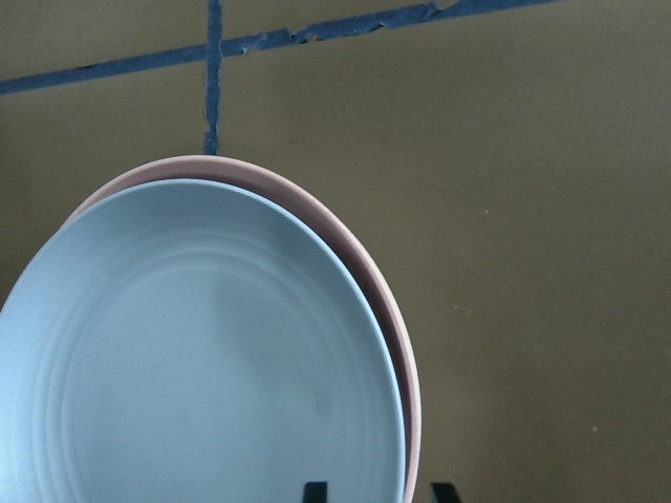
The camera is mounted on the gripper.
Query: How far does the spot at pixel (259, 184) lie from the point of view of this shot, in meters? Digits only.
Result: 0.232
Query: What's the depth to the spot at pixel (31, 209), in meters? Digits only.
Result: 0.316
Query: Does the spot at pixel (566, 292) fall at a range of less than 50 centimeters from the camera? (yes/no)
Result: yes
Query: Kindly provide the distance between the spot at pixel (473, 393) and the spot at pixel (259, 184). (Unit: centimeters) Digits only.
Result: 13.7
